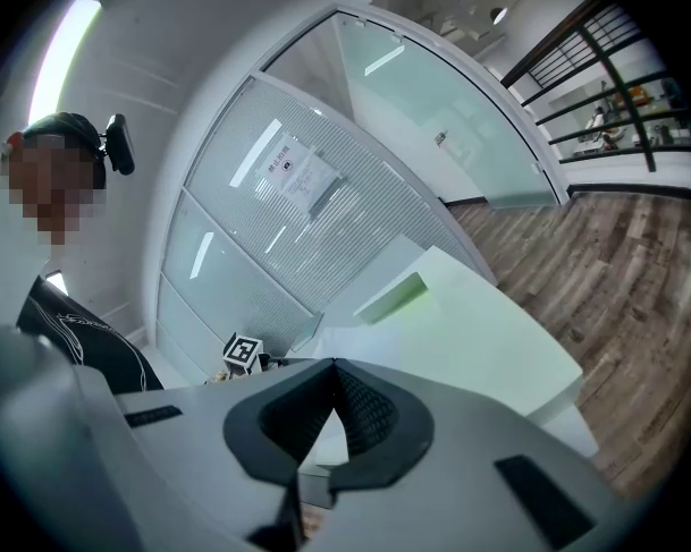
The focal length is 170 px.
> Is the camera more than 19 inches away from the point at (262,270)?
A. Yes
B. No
A.
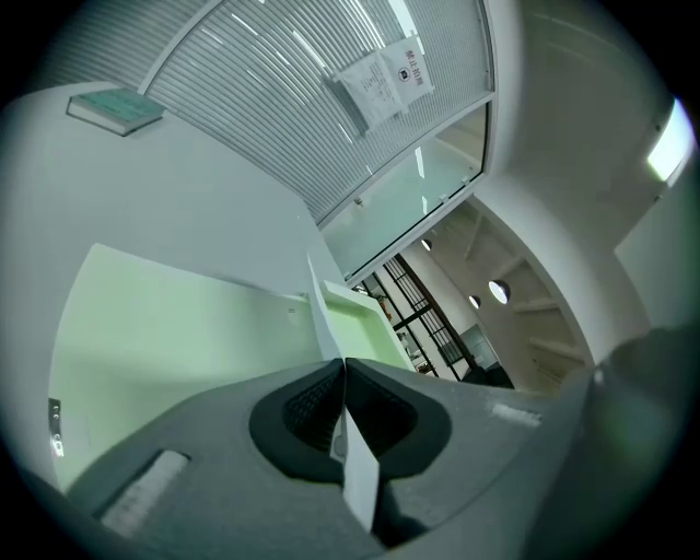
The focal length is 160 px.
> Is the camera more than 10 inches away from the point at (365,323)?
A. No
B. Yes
B.
